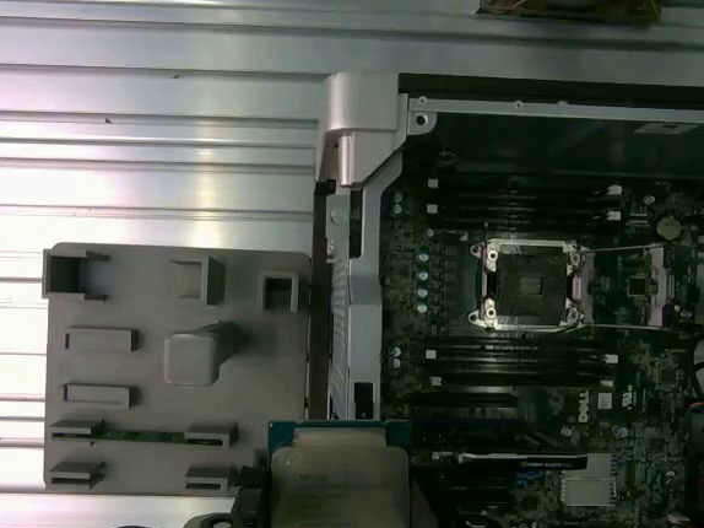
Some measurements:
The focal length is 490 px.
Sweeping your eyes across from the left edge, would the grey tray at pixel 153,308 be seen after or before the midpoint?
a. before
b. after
a. before
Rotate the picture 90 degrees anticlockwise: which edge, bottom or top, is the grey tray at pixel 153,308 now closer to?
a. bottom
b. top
a. bottom
